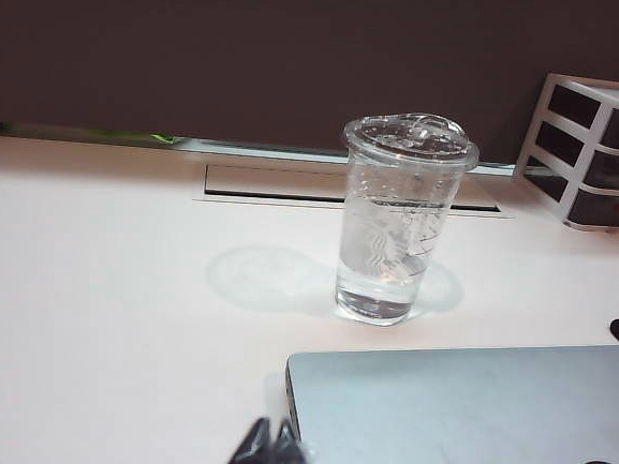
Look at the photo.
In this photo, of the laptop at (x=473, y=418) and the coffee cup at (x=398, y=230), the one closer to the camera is the laptop.
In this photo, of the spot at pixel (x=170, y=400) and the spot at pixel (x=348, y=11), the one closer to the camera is the spot at pixel (x=170, y=400).
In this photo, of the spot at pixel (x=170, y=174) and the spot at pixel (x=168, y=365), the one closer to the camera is the spot at pixel (x=168, y=365).
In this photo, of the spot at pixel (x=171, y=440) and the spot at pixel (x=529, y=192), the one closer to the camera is the spot at pixel (x=171, y=440).
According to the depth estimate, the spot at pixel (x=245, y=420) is 288 mm from the camera.
